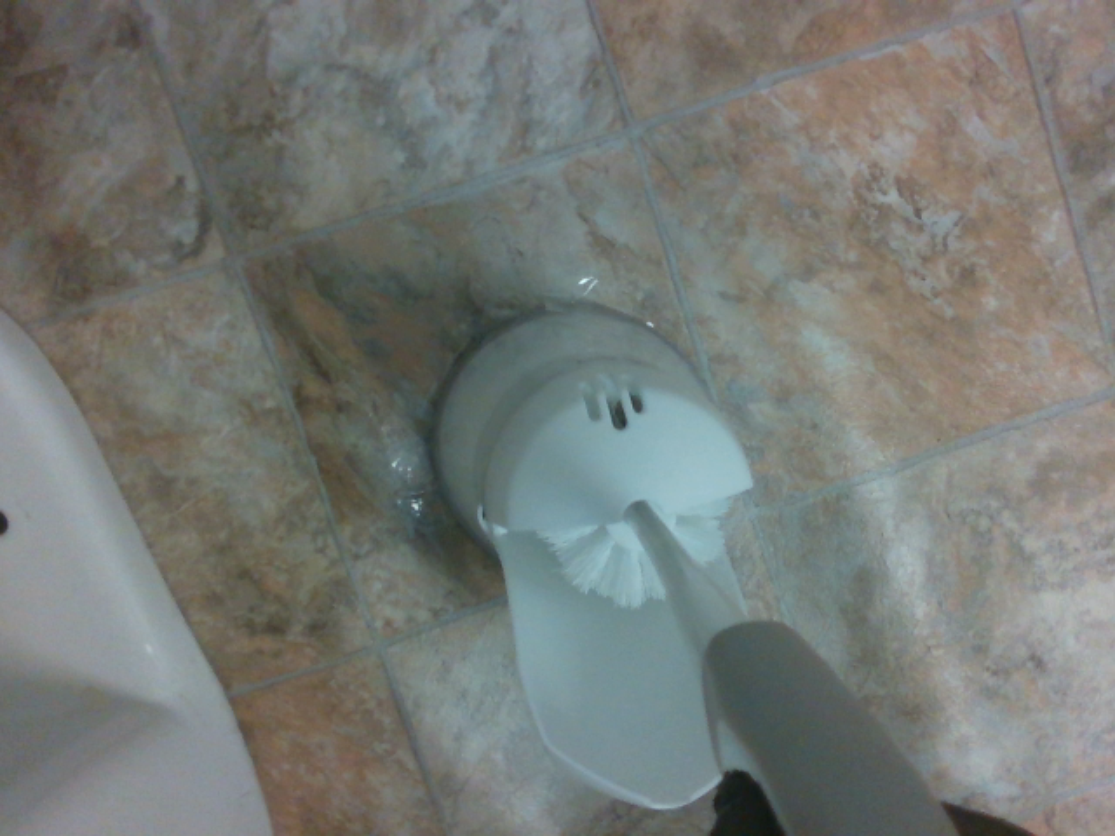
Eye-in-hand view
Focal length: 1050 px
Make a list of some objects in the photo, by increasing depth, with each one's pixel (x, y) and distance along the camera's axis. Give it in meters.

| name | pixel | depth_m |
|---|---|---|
| white toilet brush holder | [570, 418] | 0.353 |
| white toilet | [114, 720] | 0.485 |

